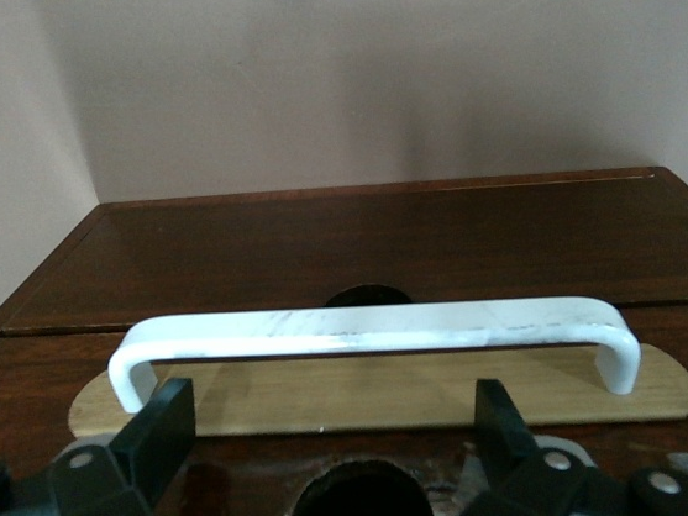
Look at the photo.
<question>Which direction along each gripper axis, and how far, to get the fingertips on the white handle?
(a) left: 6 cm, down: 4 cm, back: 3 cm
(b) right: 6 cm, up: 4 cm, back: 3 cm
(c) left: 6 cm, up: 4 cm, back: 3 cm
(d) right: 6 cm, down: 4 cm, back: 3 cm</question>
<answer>(b) right: 6 cm, up: 4 cm, back: 3 cm</answer>
